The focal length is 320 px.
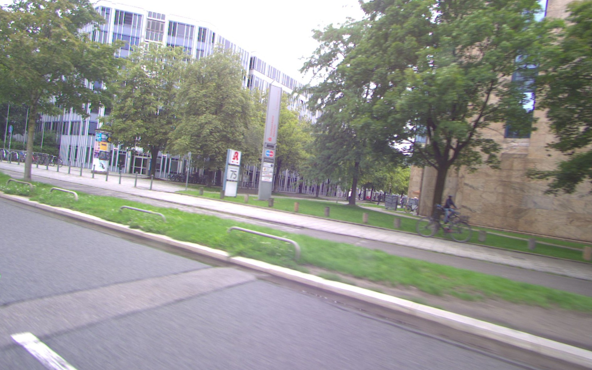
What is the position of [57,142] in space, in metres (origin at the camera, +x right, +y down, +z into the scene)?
(-38.06, -6.52, 52.40)

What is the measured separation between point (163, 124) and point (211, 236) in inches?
1179

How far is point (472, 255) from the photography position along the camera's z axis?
9.01 meters

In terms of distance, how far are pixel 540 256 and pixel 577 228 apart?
1250 centimetres

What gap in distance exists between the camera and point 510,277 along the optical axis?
7066 millimetres

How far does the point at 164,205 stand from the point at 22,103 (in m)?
9.02

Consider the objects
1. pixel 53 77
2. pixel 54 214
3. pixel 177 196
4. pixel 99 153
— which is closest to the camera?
pixel 54 214

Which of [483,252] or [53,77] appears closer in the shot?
[483,252]

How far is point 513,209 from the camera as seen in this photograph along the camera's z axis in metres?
20.9

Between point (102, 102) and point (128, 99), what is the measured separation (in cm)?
1877

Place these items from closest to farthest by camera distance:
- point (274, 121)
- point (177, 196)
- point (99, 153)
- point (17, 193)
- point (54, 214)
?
point (54, 214) → point (17, 193) → point (177, 196) → point (274, 121) → point (99, 153)

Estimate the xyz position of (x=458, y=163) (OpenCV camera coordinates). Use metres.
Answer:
(8.08, -1.03, 15.84)

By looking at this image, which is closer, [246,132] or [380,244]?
[380,244]

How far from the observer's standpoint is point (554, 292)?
19.1 ft

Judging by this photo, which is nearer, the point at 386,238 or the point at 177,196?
the point at 386,238

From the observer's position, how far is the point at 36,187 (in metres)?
13.3

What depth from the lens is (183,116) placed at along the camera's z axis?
3464 centimetres

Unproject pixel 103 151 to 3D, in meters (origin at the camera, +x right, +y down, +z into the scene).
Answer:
(-18.41, -3.02, 31.29)

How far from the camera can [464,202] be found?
74.4 ft

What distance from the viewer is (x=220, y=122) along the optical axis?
27354 millimetres

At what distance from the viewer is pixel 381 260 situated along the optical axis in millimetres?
6897

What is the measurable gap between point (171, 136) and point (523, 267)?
104 ft

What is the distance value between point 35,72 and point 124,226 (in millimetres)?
7459
